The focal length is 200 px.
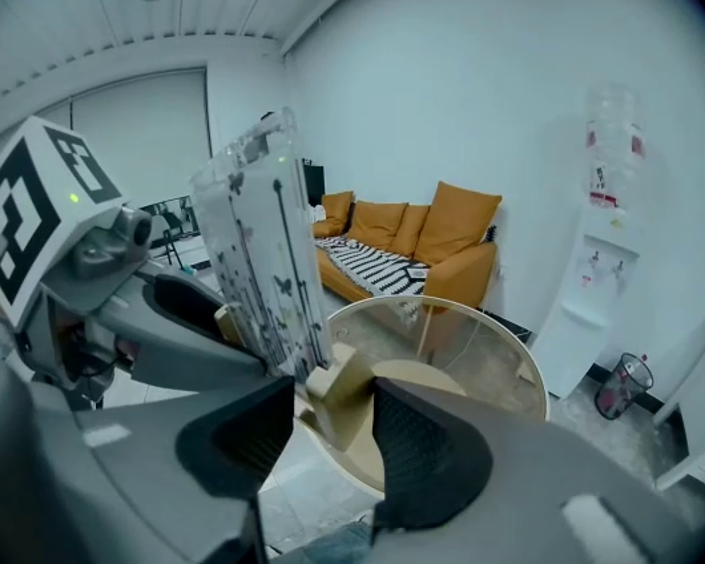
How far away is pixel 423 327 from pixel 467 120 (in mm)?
1100

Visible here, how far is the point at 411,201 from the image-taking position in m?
1.318

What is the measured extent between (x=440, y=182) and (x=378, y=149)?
596 mm

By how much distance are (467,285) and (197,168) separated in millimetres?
2936

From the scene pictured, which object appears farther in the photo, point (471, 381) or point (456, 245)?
point (456, 245)

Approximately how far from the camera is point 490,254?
91.1cm

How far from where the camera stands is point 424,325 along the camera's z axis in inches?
28.65

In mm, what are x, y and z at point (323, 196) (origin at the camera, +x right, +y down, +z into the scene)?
(-275, -854, 1888)

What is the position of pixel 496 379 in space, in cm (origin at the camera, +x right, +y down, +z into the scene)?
(41.6, 27.6, 48.2)

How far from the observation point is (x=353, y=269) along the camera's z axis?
1079mm

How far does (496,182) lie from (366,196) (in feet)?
3.321

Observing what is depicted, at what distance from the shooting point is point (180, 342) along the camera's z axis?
0.266 feet

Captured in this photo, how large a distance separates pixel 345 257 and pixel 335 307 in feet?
1.221

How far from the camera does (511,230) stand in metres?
0.892

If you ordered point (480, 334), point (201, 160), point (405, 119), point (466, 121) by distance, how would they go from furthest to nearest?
point (201, 160)
point (405, 119)
point (466, 121)
point (480, 334)

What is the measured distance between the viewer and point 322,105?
161.5cm

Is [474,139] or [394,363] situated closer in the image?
[394,363]

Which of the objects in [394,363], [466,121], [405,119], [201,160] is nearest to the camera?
[394,363]

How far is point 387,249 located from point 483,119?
0.925 m

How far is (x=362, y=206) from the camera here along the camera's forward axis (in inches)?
59.27

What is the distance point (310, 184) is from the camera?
194.0cm

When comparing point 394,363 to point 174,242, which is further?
point 174,242

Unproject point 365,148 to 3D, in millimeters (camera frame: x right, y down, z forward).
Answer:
(118, -1080, 1454)
